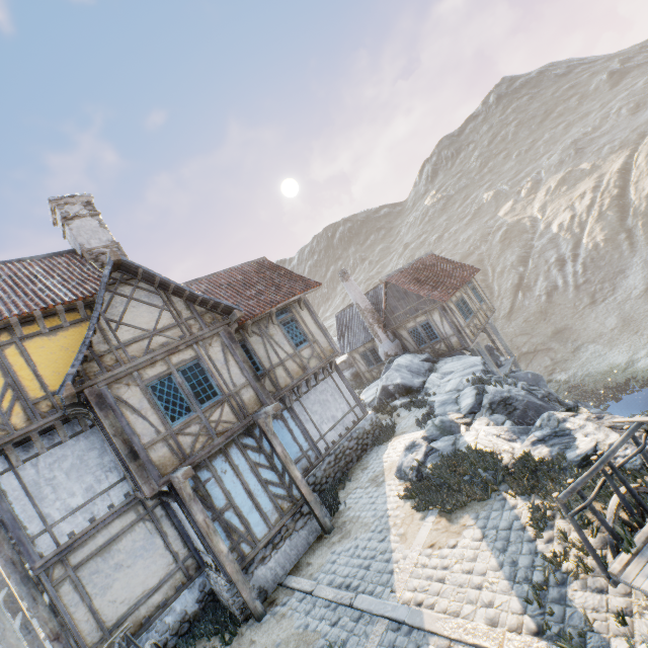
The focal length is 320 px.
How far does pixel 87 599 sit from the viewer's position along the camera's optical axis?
26.5 feet

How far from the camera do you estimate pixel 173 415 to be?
8742mm

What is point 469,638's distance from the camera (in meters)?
4.76

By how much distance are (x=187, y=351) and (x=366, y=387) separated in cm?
1653

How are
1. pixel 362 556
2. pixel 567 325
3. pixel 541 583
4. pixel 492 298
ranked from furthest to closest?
pixel 492 298
pixel 567 325
pixel 362 556
pixel 541 583

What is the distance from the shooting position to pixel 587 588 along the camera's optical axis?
452 cm

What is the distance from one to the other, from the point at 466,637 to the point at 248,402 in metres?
7.18

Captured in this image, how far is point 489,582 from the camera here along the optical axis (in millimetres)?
5402

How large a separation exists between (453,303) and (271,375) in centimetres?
1244

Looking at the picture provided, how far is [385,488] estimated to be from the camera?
9984mm

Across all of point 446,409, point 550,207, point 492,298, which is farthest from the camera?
point 550,207

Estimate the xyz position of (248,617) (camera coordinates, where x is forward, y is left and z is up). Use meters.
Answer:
(8.09, 1.88, -7.32)

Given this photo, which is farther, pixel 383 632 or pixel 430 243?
pixel 430 243

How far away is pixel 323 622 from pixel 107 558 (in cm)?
607

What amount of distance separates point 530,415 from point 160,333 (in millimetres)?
11370

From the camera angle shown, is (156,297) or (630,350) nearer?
(156,297)

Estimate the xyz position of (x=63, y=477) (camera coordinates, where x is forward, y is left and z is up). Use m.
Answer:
(8.76, 7.05, -4.15)

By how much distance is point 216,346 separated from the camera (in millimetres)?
10102

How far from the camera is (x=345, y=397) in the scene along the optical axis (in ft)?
46.5

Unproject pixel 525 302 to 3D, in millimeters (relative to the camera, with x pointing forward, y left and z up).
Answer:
(38938, -24275, 2616)

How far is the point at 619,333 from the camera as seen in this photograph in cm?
2778

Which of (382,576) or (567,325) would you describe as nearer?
(382,576)

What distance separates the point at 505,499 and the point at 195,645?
8598 millimetres
